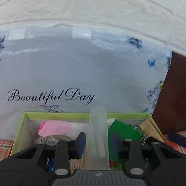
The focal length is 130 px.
[request] between pixel (59, 46) and the open lime-green box @ (66, 114) which is further from camera
[reply] the open lime-green box @ (66, 114)
[request] between the tan carton @ (149, 129) and the green packet @ (123, 131) which is further from camera
[reply] the tan carton
[request] between pixel (31, 116) and pixel (39, 39) which is further from camera
[reply] pixel (31, 116)
